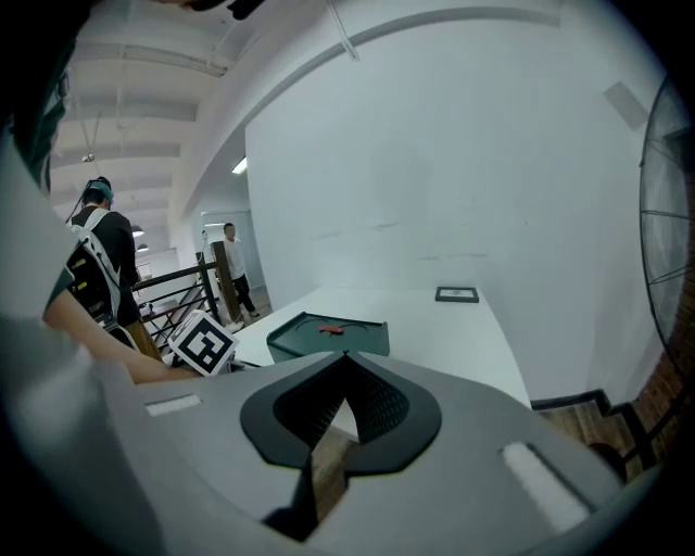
What's the distance to the box located at 326,336 from the camera position? A rough figure will do.
It's 14 inches away.
Estimate the distance between the camera and the spot at pixel 313,341. A rough figure will do.
Estimated at 13 inches.
Please report the distance between the lens and the spot at pixel 345,415. A rough figure will do.
I'd estimate 8 inches.
Which one's nearer, the spot at pixel 378,396 or the spot at pixel 395,251?
The spot at pixel 378,396 is nearer the lens.
